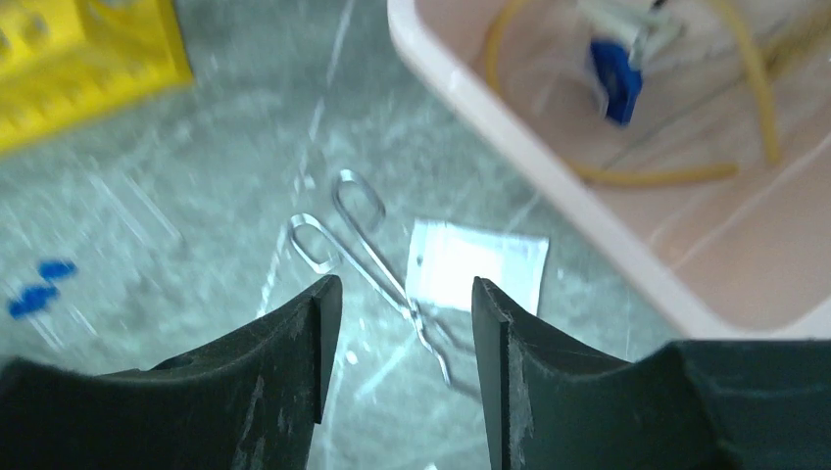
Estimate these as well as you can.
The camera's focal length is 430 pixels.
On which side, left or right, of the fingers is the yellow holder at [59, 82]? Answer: left
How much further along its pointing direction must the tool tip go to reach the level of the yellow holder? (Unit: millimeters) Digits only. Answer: 229
